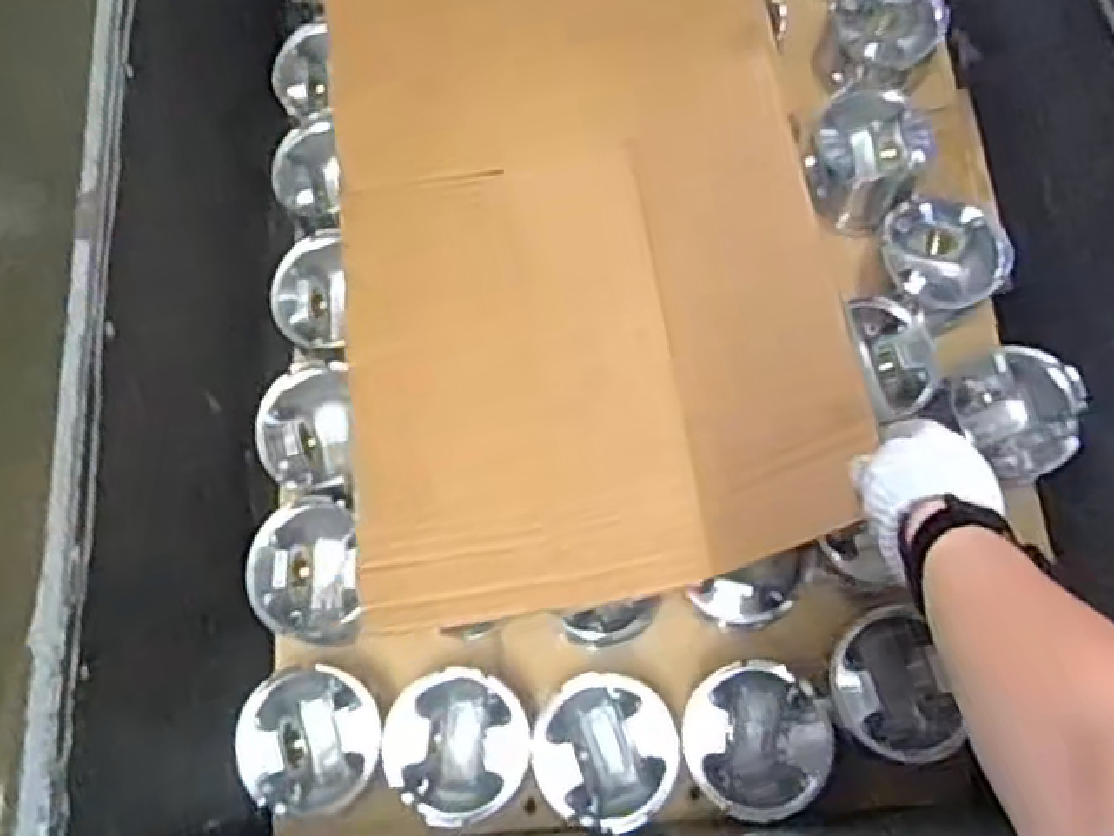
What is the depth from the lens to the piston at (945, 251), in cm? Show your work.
Edges: (879, 258), (1013, 258)
Physical size across the line of sight: about 12.4 cm
Size in pixels = 1013 - 879 = 134 px
Focal length: about 1070 px
Distance = focal length * physical size / size in pixels = 1070 * 12.4 / 134 = 99.0 cm
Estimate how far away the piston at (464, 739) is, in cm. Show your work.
Edges: (455, 666), (455, 833)
Physical size across the line of sight: about 13.5 cm
Size in pixels = 833 - 666 = 167 px
Distance = focal length * physical size / size in pixels = 1070 * 13.5 / 167 = 86.5 cm
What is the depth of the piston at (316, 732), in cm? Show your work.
Edges: (311, 664), (311, 819)
Physical size across the line of sight: about 12.5 cm
Size in pixels = 819 - 664 = 155 px
Distance = focal length * physical size / size in pixels = 1070 * 12.5 / 155 = 86.3 cm
